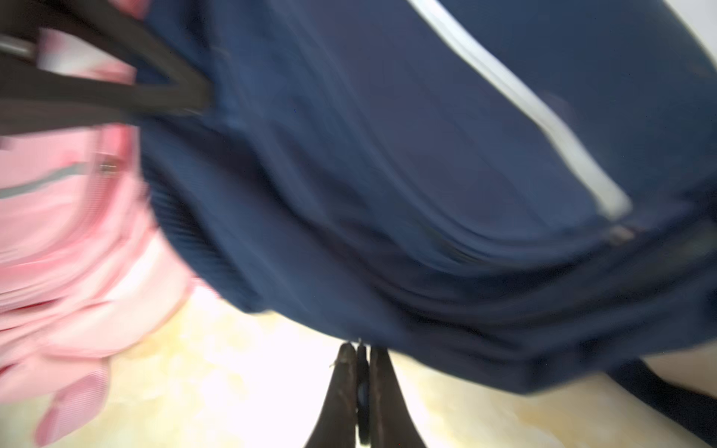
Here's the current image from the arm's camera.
depth to the spot at pixel [208, 395]:
184 mm.
depth to the spot at pixel [150, 91]:
111 mm.
depth to the spot at pixel [255, 398]:
177 mm.
depth to the spot at pixel [90, 372]:
206 mm.
depth to the spot at pixel [302, 350]:
177 mm.
depth to the spot at pixel [139, 382]:
198 mm.
distance between the spot at pixel [150, 91] and the spot at pixel [90, 372]:
232 mm.
